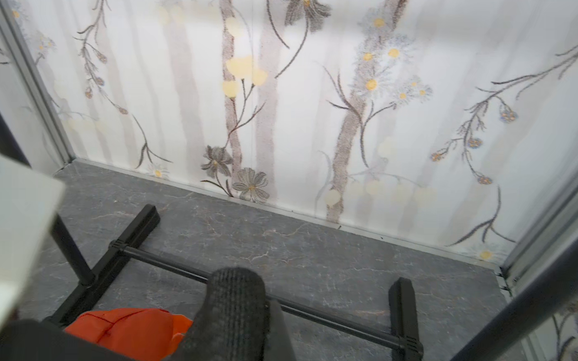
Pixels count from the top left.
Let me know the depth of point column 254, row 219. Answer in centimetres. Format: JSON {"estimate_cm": 70.3}
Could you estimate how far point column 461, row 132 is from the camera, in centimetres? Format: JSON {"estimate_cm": 55.7}
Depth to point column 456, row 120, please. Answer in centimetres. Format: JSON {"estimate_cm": 54.6}
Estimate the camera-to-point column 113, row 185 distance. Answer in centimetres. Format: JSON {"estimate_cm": 73.9}
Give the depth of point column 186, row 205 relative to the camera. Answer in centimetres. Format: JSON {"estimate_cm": 71.4}
